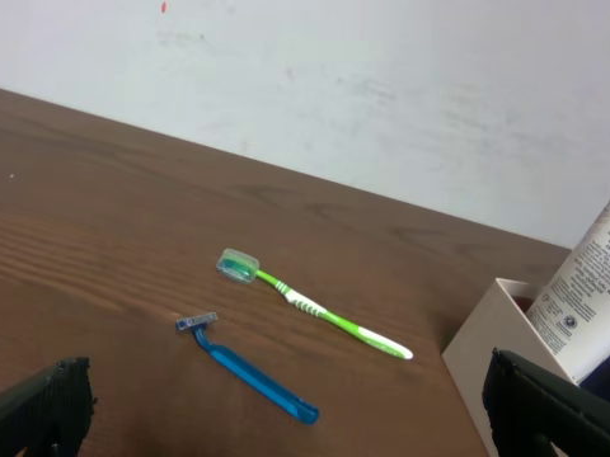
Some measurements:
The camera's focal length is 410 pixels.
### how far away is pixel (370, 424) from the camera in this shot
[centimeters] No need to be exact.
29 cm

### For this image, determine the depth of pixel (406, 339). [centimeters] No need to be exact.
38 cm

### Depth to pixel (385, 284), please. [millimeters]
442 mm

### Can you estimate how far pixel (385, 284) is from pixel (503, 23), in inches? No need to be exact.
14 in

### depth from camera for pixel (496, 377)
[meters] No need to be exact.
0.09 m

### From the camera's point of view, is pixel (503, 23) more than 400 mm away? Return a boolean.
true

